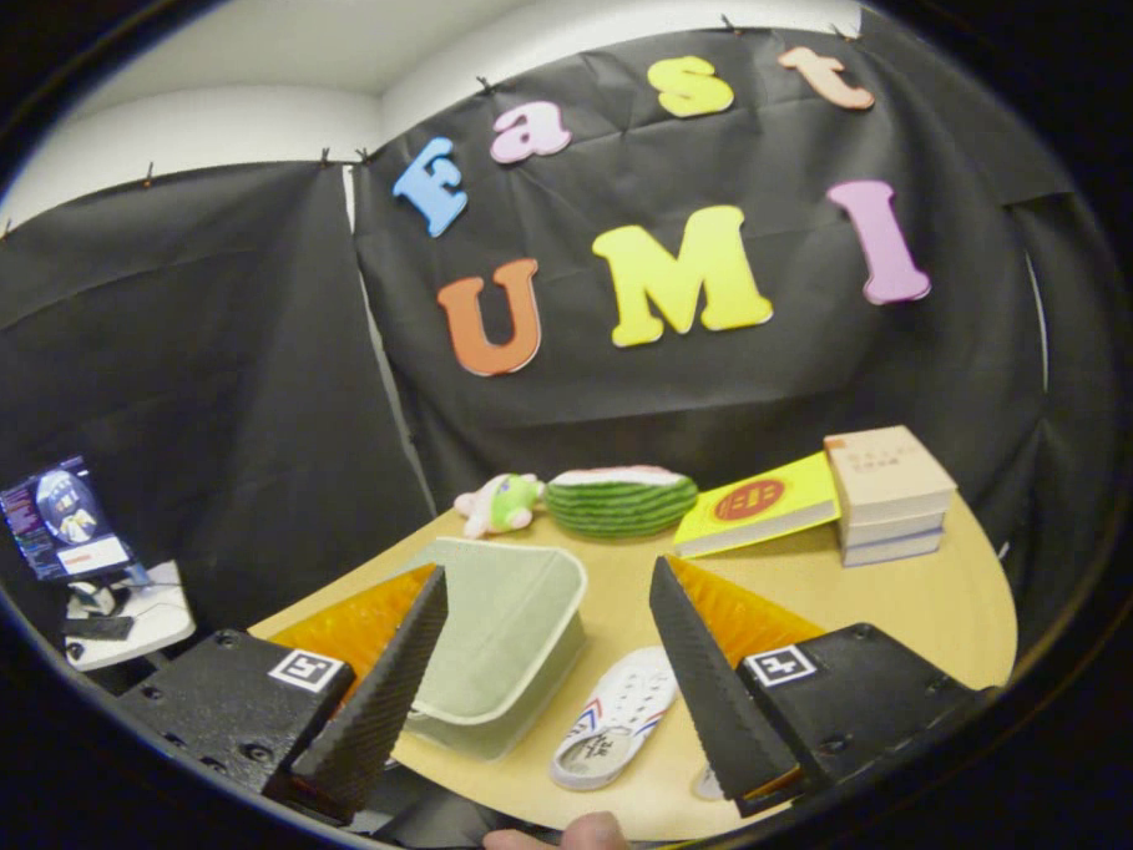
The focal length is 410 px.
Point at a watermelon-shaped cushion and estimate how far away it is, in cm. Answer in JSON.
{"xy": [616, 502], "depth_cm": 68.4}
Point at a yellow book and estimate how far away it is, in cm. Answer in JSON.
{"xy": [782, 502], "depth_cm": 53.4}
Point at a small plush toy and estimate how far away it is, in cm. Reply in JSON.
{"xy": [494, 509], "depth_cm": 81.8}
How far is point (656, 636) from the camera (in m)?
0.44
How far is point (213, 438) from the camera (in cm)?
85.4
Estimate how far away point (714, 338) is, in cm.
81.7
